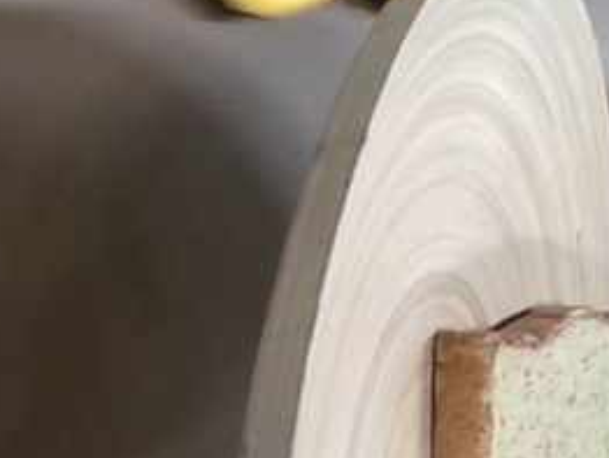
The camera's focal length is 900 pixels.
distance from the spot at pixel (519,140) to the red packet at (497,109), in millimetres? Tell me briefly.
There isn't a red packet in this view.
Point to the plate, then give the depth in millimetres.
(435,219), 236mm
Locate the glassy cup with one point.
I can't see the glassy cup here.
